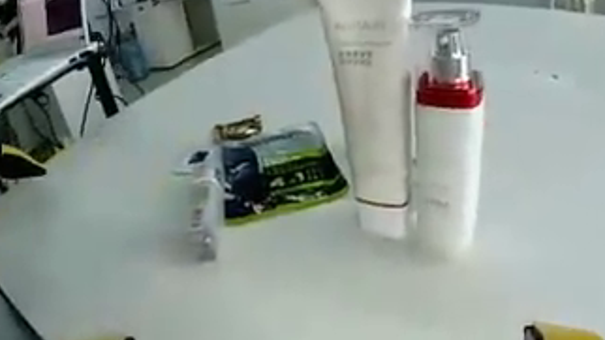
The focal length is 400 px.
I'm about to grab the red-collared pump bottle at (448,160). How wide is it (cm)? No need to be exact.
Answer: About 4 centimetres, judging by the image.
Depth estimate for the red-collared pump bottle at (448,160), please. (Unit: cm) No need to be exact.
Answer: The camera is 23 centimetres from the red-collared pump bottle at (448,160).
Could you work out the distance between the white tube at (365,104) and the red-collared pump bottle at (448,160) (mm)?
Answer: Roughly 63 millimetres.
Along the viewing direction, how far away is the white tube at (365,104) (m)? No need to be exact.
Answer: 0.25 metres, roughly.
